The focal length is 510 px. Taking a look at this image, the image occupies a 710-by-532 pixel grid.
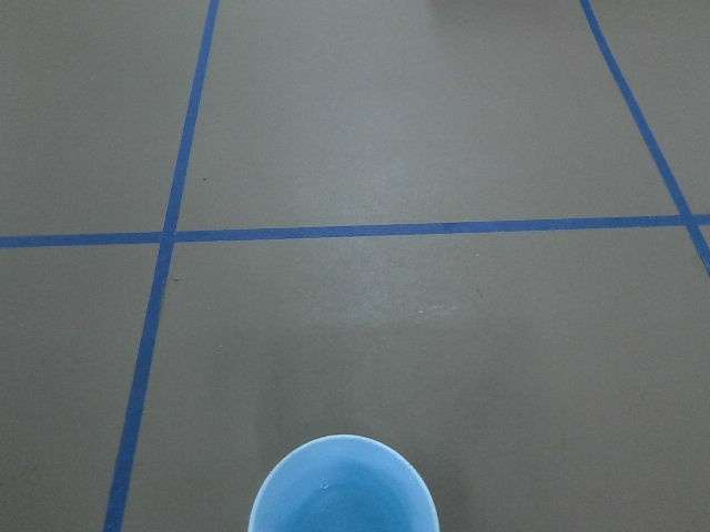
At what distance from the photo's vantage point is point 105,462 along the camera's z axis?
0.30 metres

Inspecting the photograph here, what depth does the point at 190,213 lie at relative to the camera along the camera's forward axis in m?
0.40

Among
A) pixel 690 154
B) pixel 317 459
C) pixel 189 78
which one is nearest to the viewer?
pixel 317 459

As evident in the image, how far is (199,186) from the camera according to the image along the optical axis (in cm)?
41.3

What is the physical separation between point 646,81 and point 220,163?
1.305ft

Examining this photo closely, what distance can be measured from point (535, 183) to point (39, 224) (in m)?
0.39

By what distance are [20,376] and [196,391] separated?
11.7 centimetres

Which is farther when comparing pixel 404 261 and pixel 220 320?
pixel 404 261

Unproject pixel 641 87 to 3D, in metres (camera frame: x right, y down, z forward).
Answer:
(0.266, -0.164, 0.473)

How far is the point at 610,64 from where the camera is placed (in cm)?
49.0

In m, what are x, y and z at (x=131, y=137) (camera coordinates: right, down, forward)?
(-0.193, -0.109, 0.441)

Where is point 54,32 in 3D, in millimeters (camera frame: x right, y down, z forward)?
(-304, -235, 516)

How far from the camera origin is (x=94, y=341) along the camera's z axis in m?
0.34

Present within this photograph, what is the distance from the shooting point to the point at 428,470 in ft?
0.99

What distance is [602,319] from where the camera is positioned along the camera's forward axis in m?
0.35

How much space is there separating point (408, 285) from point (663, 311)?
178mm

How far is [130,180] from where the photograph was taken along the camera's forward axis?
417 mm

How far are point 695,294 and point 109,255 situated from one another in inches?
16.74

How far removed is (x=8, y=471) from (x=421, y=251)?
0.978 ft

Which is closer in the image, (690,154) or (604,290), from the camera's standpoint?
(604,290)

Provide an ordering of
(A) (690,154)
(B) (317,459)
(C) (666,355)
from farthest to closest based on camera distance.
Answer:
(A) (690,154) > (C) (666,355) > (B) (317,459)

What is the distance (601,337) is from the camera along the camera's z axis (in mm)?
346

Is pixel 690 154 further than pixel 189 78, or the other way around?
pixel 189 78
